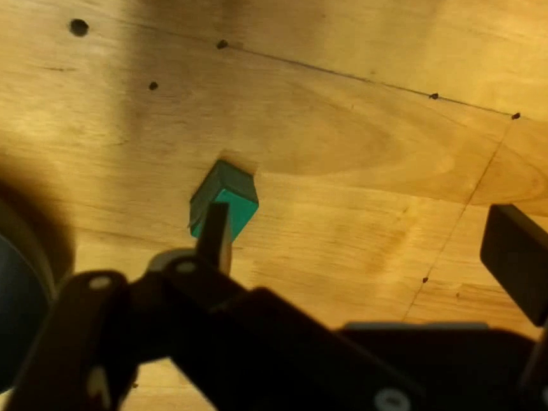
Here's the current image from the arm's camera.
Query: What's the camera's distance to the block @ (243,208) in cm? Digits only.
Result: 27.6
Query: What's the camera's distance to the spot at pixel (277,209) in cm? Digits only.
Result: 32.0
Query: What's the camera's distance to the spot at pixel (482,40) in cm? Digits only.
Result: 28.5
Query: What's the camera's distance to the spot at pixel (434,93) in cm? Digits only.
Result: 29.7
